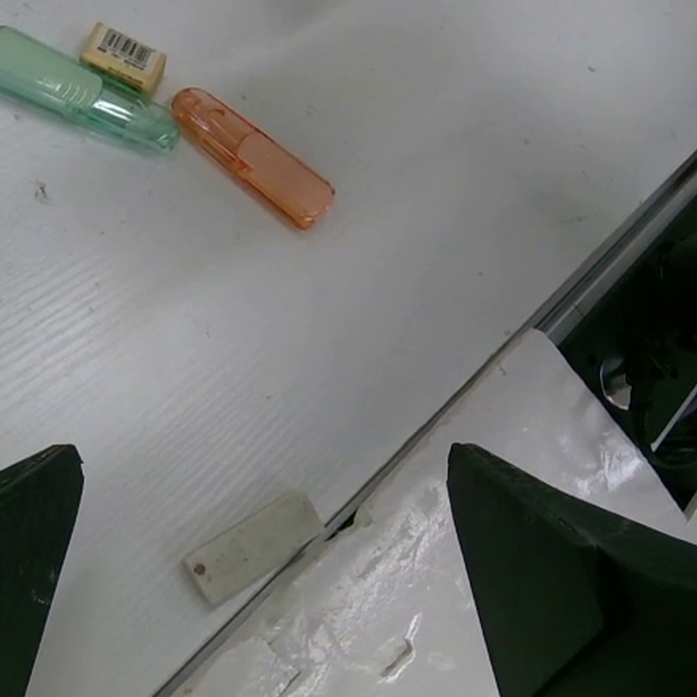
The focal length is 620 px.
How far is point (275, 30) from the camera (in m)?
0.315
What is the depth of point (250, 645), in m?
0.238
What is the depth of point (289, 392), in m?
0.270
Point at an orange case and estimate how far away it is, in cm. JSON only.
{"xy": [250, 154], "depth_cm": 27.9}
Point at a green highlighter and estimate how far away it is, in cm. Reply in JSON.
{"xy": [16, 64], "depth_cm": 25.1}
